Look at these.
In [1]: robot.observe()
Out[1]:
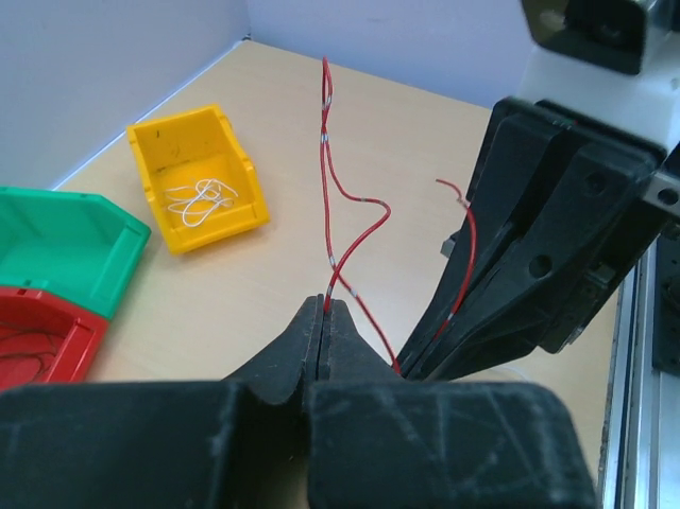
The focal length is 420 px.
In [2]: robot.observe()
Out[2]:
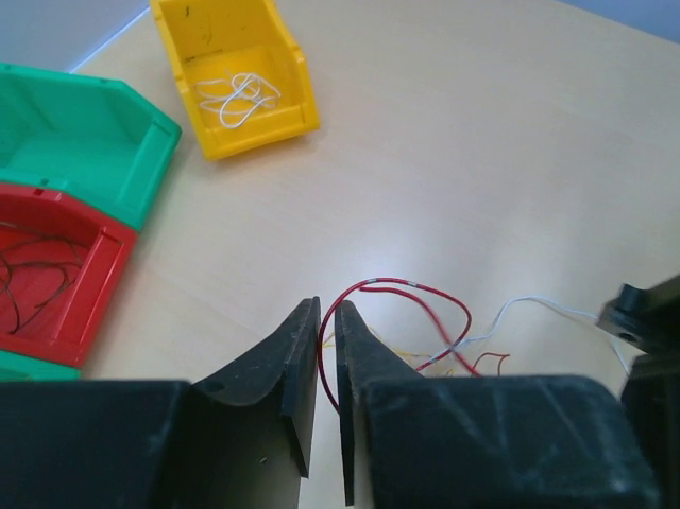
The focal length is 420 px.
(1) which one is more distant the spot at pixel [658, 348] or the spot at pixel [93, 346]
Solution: That would be the spot at pixel [93, 346].
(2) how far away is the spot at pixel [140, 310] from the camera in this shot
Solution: Close to 0.361 meters.
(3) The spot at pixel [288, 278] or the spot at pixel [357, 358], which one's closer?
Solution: The spot at pixel [357, 358] is closer.
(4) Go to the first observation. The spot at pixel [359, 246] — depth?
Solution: 0.511 meters or so.
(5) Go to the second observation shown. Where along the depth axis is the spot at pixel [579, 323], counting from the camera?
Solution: Looks like 0.371 meters.
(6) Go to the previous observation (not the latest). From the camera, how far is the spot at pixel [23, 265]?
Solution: Estimated at 0.476 meters.
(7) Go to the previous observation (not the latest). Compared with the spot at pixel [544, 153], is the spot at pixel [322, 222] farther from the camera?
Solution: Yep.
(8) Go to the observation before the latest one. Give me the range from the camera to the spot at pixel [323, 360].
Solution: Roughly 0.089 meters.
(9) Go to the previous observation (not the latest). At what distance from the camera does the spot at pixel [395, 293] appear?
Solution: About 0.473 meters.
